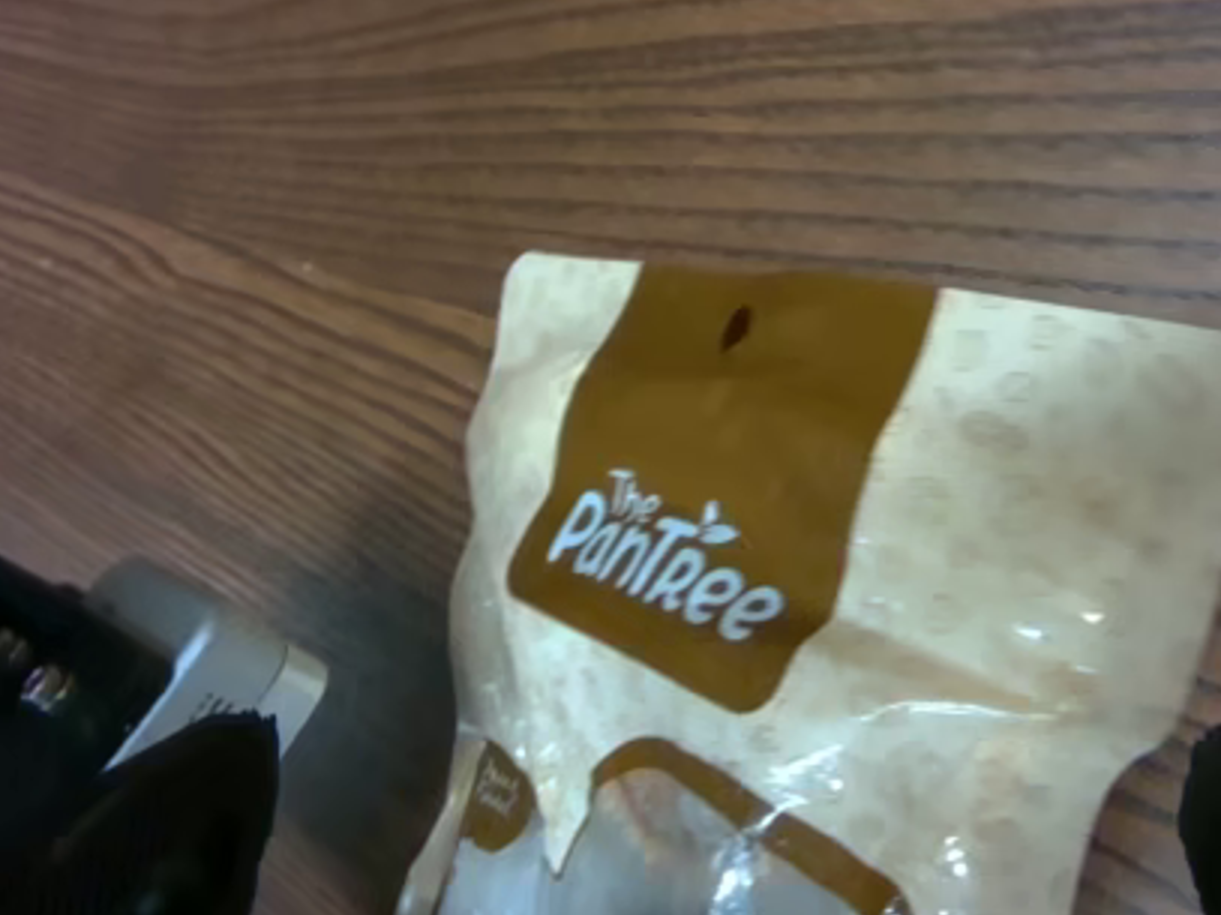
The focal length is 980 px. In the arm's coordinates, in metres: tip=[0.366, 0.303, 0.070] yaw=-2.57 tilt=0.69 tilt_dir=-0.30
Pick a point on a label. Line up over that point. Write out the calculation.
Label: at (685, 547)
Where the gripper would land: (923, 667)
Gap right in the image ≈ -0.041 m
Gap up in the image ≈ 0.017 m
Image right, in the arm's axes = (cos(yaw), sin(yaw)) = (cos(-2.57), sin(-2.57)) = (-0.841, -0.541)
Image up, in the arm's axes = (-sin(yaw), cos(yaw)) = (0.541, -0.841)
Move = gap right · image right + gap up · image up = -0.041 · (-0.841, -0.541) + 0.017 · (0.541, -0.841) = (0.044, 0.008) m
Goal = tip + move = (0.366, 0.303) + (0.044, 0.008) = (0.410, 0.311) m
Length of the move = √(0.044² + 0.008²) = 0.045 m
Already lined up (within 0.02 m)? 0.045 ≥ 0.02, so no
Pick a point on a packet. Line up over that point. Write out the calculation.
Packet: at (865, 496)
Where the gripper would land: (923, 667)
Gap right in the image ≈ -0.009 m
Gap up in the image ≈ 0.026 m
Image right, in the arm's axes = (cos(yaw), sin(yaw)) = (cos(-2.57), sin(-2.57)) = (-0.841, -0.541)
Image up, in the arm's axes = (-sin(yaw), cos(yaw)) = (0.541, -0.841)
Move = gap right · image right + gap up · image up = -0.009 · (-0.841, -0.541) + 0.026 · (0.541, -0.841) = (0.022, -0.017) m
Goal = tip + move = (0.366, 0.303) + (0.022, -0.017) = (0.388, 0.286) m
Length of the move = √(0.022² + (-0.017)²) = 0.028 m
Already lined up (within 0.02 m)? 0.028 ≥ 0.02, so no
